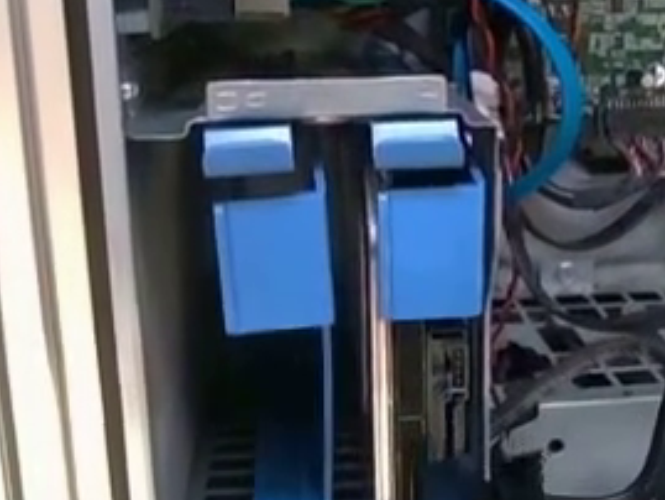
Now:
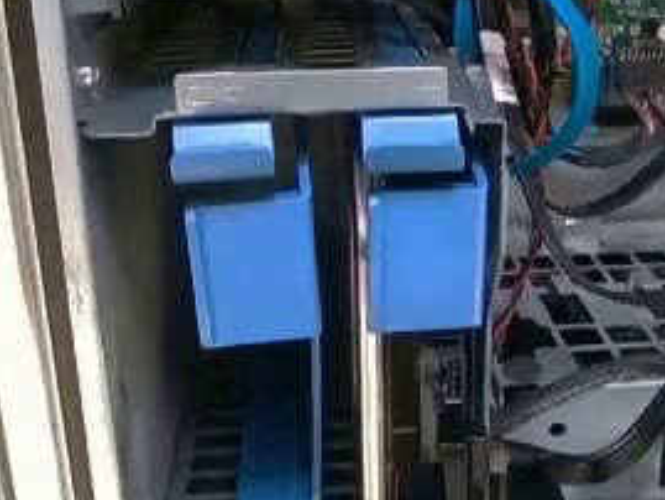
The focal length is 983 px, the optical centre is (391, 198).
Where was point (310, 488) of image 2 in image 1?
[321, 498]
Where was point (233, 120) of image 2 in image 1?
[257, 124]
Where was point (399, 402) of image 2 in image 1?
[407, 391]
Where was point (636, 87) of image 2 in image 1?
[623, 134]
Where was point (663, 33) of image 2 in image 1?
[647, 82]
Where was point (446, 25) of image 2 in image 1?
[445, 68]
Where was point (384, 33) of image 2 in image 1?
[389, 72]
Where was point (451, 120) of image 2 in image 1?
[450, 124]
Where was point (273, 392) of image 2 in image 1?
[283, 421]
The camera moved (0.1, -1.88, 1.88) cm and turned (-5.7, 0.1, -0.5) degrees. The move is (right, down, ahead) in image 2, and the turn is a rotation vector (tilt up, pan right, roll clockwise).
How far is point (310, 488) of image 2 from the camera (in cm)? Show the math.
In image 1: (321, 498)
Lens distortion: small
With the camera's turn undone = (321, 498) rotated by (5.7, -0.1, 0.5) degrees = (319, 393)
Parallax in y = 393 - 488 = -95 px
Pixels from centre = 393 - 198 = 195 px
Depth = (focal length * move down - pixels from centre * move ahead) / parallax = (983 * (-1.88) - 195 * 1.88) / (-95) = (-1848.04 - 366.6) / (-95) = -2214.64 / (-95) = 23.3 cm
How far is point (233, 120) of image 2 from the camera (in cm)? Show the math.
In image 1: (257, 124)
Lens distortion: small
With the camera's turn undone = (257, 124) rotated by (5.7, -0.1, 0.5) degrees = (255, 23)
Parallax in y = 23 - 120 = -97 px
Pixels from centre = 23 - 198 = -175 px
Depth = (focal length * move down - pixels from centre * move ahead) / parallax = (983 * (-1.88) - (-175) * 1.88) / (-97) = (-1848.04 - (-329)) / (-97) = -1519.04 / (-97) = 15.7 cm
